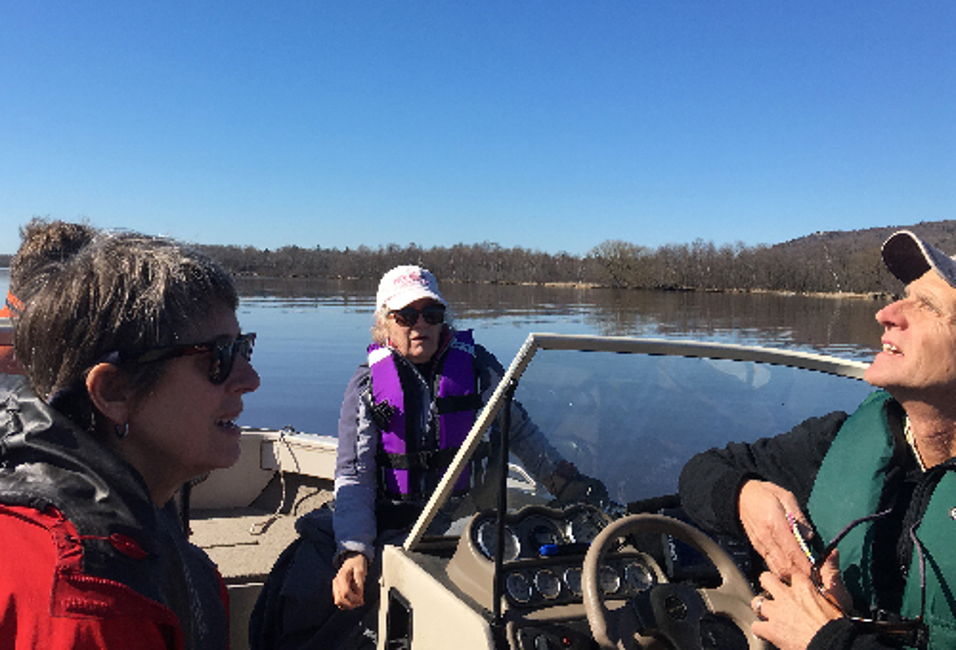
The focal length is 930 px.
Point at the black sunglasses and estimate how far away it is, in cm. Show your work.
Position in the image: (215, 346)
Edge pixels: (129, 360), (251, 352)
Span in the image = √((251 - 129)² + (360 - 352)²) = 122 px
Physical span ≈ 12.8 cm
Depth = focal length · physical span / span in the image = 930 · 12.8 / 122 = 97.6 cm
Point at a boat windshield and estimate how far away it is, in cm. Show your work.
Position in the image: (628, 419)
Edge pixels: (417, 522), (865, 366)
Span in the image = √((865 - 417)² + (522 - 366)²) = 474 px
Physical span ≈ 69.2 cm
Depth = focal length · physical span / span in the image = 930 · 69.2 / 474 = 135.8 cm
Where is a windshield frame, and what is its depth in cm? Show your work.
Position in the image: (614, 348)
Edge pixels: (408, 536), (867, 364)
Span in the image = √((867 - 408)² + (536 - 364)²) = 490 px
Physical span ≈ 71.0 cm
Depth = focal length · physical span / span in the image = 930 · 71.0 / 490 = 134.8 cm
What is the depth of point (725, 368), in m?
1.370
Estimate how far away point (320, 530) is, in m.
1.604
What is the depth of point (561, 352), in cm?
127.6
